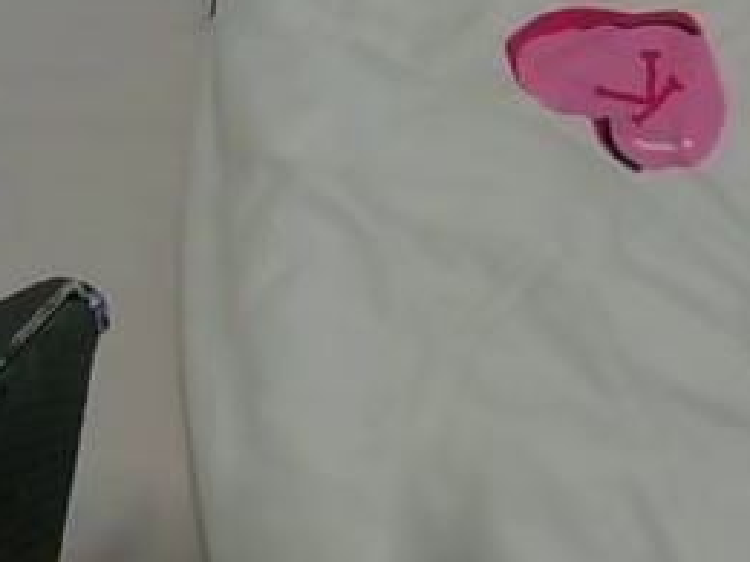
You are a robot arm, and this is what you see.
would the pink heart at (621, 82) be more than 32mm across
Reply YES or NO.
YES
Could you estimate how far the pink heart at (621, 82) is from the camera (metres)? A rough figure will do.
approximately 0.37m
